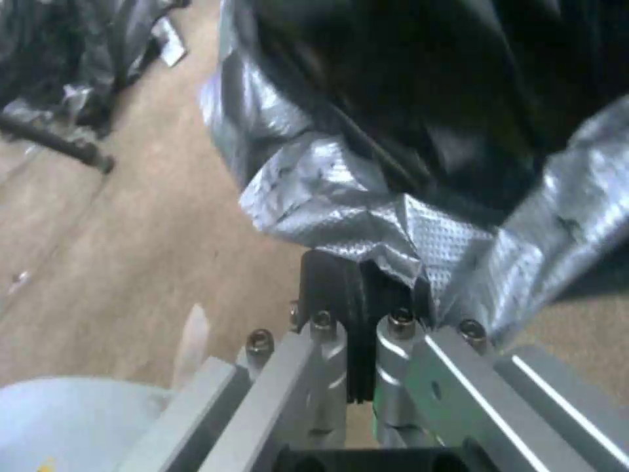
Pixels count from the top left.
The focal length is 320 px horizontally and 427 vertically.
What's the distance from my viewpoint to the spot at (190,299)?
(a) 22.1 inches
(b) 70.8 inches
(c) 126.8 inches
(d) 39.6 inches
a
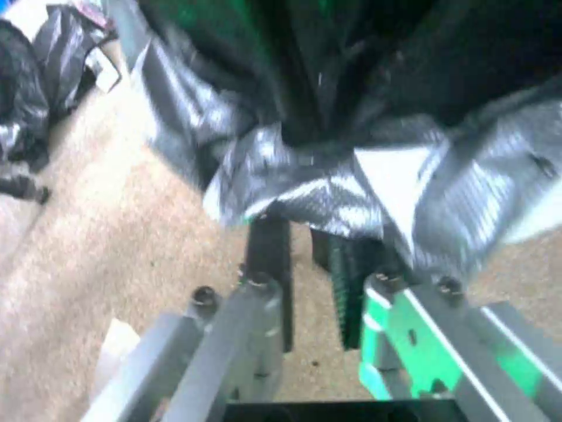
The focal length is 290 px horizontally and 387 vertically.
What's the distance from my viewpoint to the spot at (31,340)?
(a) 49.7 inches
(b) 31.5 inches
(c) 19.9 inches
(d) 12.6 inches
c
